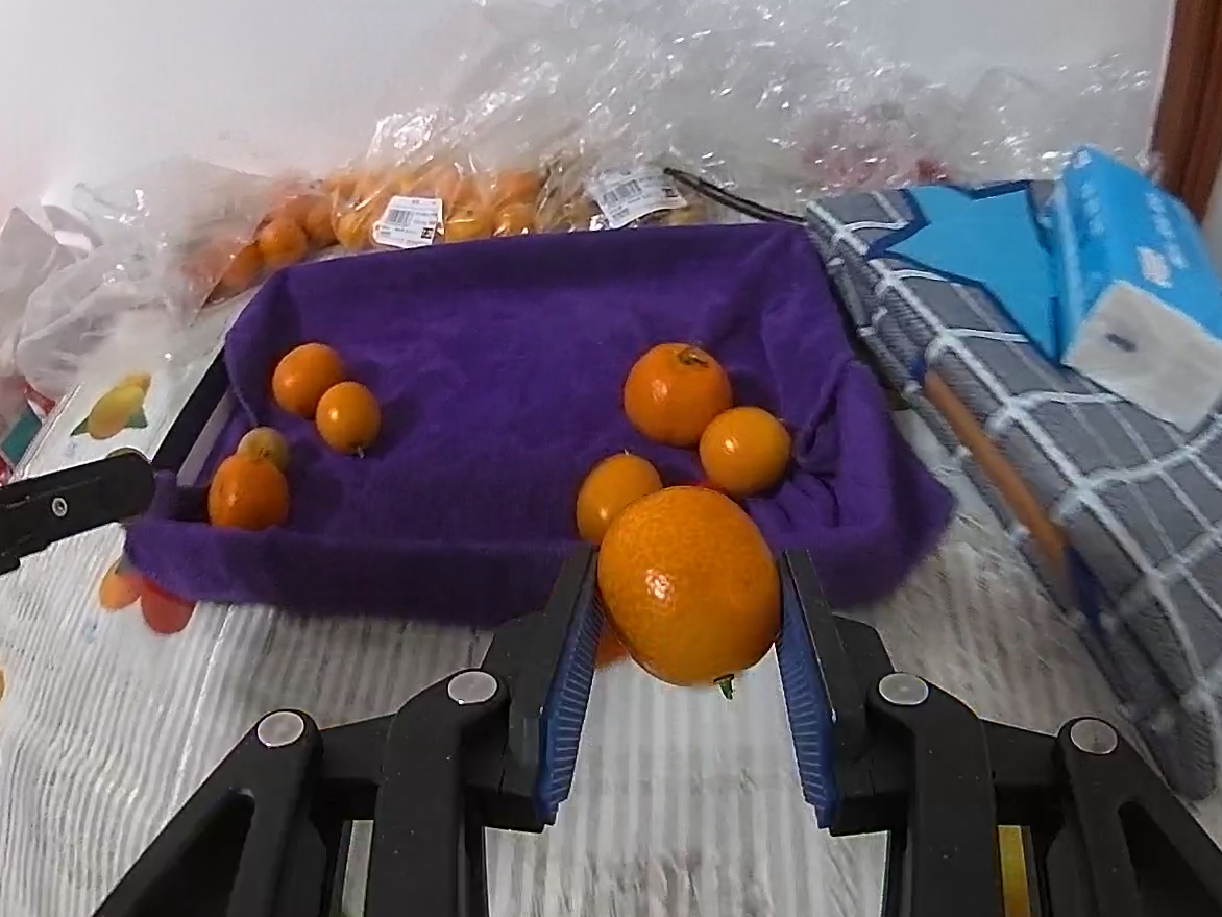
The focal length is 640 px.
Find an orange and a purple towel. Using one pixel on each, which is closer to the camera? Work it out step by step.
Orange: pixel (678, 387), depth: about 24.7 cm
Purple towel: pixel (493, 355), depth: about 32.0 cm
Comparison: 24.7 < 32.0
Closer: orange
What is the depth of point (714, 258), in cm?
34.1
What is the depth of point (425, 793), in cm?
5.7
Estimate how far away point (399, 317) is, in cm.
34.9
